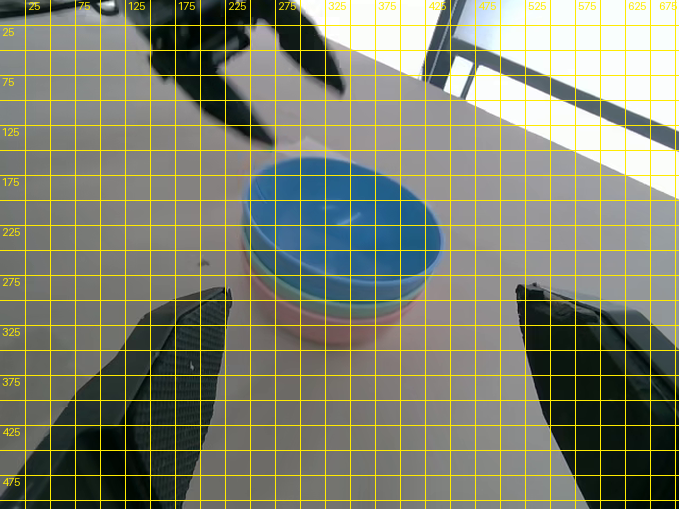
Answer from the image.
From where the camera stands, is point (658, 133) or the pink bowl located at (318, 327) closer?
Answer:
pink bowl located at (318, 327)
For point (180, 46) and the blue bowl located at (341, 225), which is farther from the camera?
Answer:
blue bowl located at (341, 225)
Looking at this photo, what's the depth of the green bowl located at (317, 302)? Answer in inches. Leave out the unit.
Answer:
9.4
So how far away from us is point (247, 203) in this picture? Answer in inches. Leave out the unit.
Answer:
10.0
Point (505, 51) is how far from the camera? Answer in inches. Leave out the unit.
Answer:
36.6
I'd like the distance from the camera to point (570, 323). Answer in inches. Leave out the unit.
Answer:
3.0
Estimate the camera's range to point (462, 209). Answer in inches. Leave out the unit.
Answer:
18.9
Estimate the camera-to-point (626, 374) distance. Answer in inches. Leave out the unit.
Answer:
2.5
